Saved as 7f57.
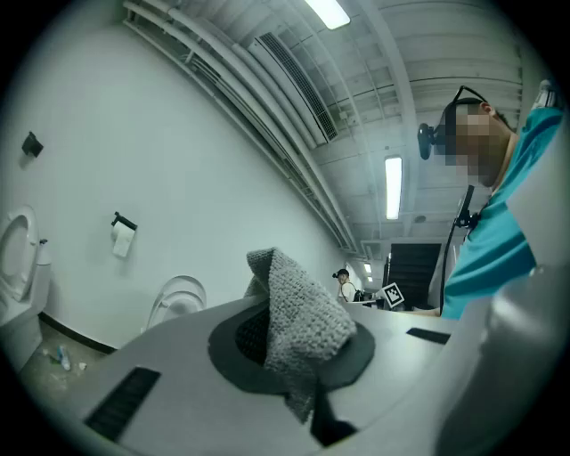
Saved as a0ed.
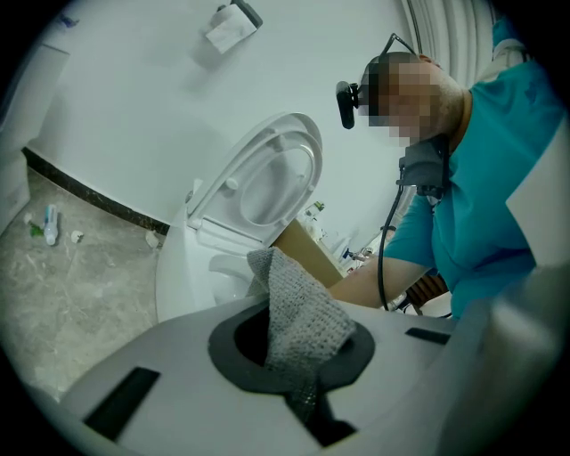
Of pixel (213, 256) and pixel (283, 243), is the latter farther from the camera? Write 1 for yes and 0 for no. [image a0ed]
1
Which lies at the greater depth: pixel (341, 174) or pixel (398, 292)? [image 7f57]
Pixel (341, 174) lies farther out.
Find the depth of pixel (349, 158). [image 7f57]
Close to 1.65 metres.
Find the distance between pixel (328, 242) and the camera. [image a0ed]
1.40 metres, roughly.
